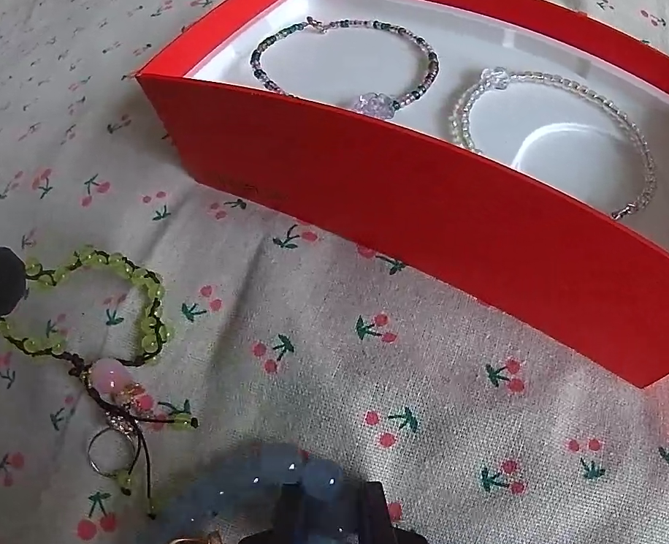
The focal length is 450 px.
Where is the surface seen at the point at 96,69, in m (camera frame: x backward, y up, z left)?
(-0.232, 0.135, 0.142)

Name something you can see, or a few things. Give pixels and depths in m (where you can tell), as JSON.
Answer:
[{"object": "yellow-green bead bracelet", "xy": [98, 306]}, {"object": "red box", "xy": [448, 211], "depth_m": 0.108}, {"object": "clear beaded bracelet", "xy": [559, 116]}, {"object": "pale blue bead bracelet", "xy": [258, 482]}, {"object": "silver ring", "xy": [109, 449]}, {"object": "dark beaded bracelet", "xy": [347, 59]}]

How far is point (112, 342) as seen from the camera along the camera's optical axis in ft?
0.455

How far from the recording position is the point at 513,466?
10.5cm

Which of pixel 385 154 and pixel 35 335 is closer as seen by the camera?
pixel 385 154

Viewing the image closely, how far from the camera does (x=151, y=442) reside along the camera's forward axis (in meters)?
0.123

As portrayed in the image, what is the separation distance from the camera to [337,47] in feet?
0.486

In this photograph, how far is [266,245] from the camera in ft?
0.497

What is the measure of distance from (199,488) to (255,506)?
1.8 centimetres

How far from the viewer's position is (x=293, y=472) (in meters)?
0.111

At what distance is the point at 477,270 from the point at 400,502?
6.7 centimetres

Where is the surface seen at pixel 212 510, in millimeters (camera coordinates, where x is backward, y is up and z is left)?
(-109, -65, 35)

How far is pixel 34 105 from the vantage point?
0.229m

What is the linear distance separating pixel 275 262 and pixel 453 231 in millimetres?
61

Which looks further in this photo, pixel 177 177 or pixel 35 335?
pixel 177 177

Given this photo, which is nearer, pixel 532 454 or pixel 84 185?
pixel 532 454

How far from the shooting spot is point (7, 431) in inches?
5.05

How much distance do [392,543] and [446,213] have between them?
7.8cm
